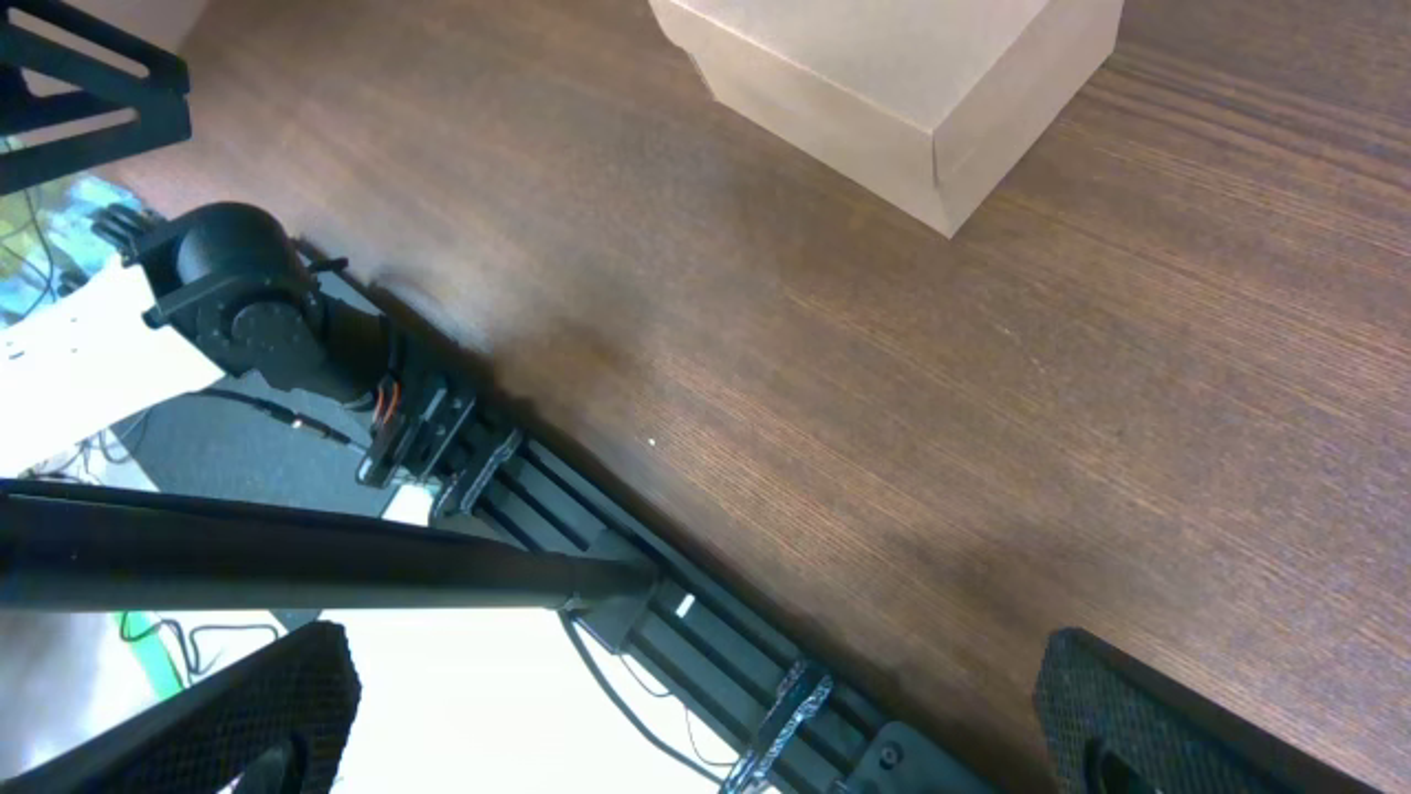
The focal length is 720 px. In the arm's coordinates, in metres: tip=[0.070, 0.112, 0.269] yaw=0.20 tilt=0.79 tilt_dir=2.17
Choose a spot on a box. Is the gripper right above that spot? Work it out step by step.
Box: at (913, 89)
Going straight down, the gripper lands at: (915, 622)
Gap right in the image ~ 0.027 m
Gap up in the image ~ 0.220 m
Image right, in the arm's axes = (cos(yaw), sin(yaw)) = (cos(0.20), sin(0.20)) = (0.980, 0.199)
Image up, in the arm's axes = (-sin(yaw), cos(yaw)) = (-0.199, 0.980)
Move = gap right * image right + gap up * image up = 0.027 * (0.980, 0.199) + 0.220 * (-0.199, 0.980) = (-0.017, 0.221) m
Target = tip + move = (0.070, 0.112) + (-0.017, 0.221) = (0.053, 0.333) m
Distance to move = sqrt((-0.017)**2 + 0.221**2) = 0.222 m
Lined up (within 0.02 m)? 0.222 >= 0.02, so no
